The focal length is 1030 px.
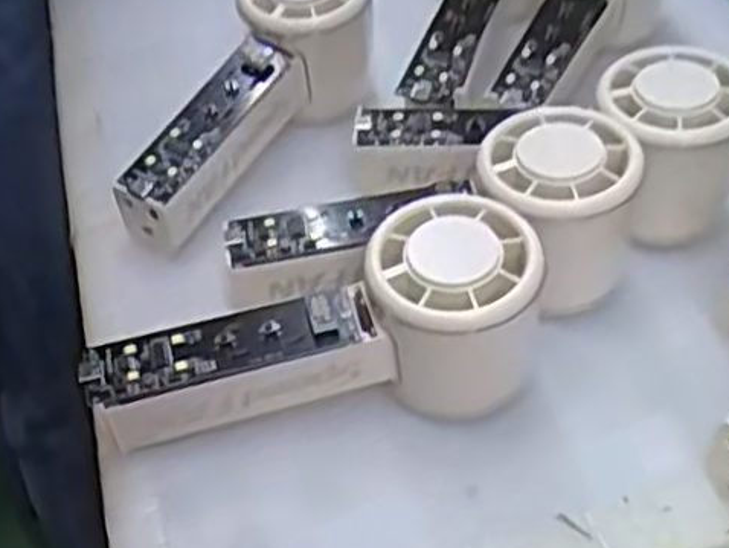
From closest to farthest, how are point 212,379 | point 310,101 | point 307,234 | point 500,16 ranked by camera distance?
point 212,379
point 307,234
point 310,101
point 500,16

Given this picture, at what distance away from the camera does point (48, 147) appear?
24.71 inches

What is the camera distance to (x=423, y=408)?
0.360 metres

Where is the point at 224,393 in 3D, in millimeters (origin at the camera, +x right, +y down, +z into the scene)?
(-46, 40, 338)

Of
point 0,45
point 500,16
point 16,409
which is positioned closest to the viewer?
point 500,16

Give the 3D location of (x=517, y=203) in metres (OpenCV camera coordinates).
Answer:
(0.053, -0.024, 0.361)

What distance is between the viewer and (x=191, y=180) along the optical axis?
40.6cm

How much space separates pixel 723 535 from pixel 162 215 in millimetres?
233

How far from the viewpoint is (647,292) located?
405mm

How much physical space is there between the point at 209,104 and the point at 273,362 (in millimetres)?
137

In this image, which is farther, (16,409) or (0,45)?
(16,409)

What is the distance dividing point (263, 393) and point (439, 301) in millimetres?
68

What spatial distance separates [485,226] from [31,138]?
386 millimetres

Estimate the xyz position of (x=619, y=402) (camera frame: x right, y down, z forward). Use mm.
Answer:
(92, 46, 375)

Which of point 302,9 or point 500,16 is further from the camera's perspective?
point 500,16

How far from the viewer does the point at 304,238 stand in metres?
0.374

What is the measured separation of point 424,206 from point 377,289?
3.6 cm

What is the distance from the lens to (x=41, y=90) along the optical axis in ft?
2.060

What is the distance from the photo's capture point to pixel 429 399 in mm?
359

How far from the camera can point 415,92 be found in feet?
1.456

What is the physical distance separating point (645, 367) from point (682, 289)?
0.134ft

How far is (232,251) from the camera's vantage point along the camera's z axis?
376 mm

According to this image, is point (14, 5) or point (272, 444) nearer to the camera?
point (272, 444)
